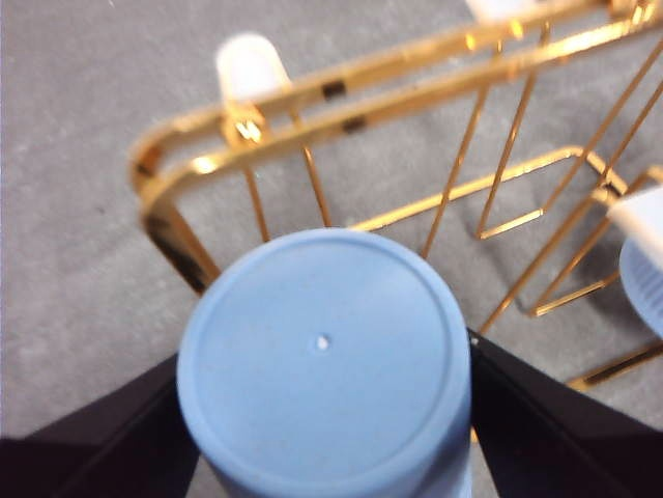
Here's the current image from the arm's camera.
Question: Given pixel (351, 375) and pixel (141, 280), return the one farther from the camera. Answer in JSON.
Answer: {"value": "pixel (141, 280)"}

Question: quick check: pixel (436, 45) or pixel (630, 63) closer to cam? Answer in JSON.
Answer: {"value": "pixel (436, 45)"}

Question: Less than 70 centimeters from the camera: is that where pixel (469, 230) is? Answer in JSON.
Answer: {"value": true}

